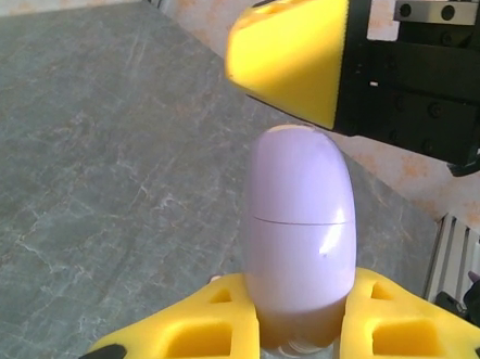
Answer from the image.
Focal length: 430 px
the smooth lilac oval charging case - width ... 2.1cm
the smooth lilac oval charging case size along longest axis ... 4.3cm
